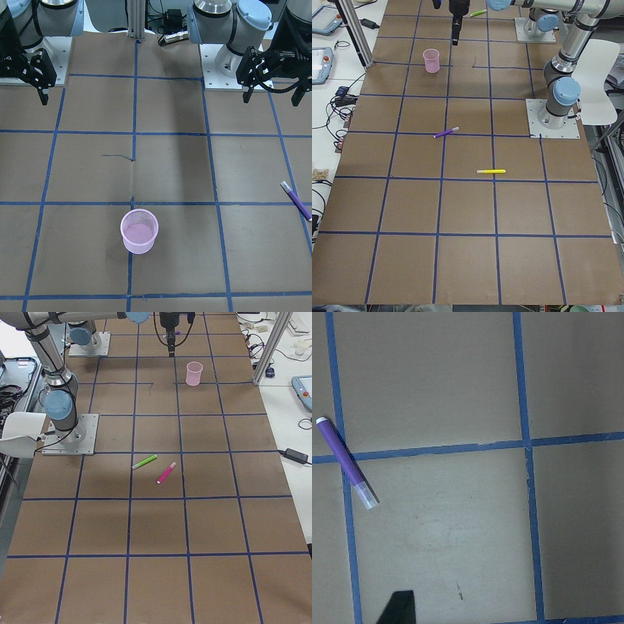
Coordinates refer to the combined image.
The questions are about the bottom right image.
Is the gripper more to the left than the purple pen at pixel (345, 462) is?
no
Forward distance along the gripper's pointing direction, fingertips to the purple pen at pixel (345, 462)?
Something like 36 cm.
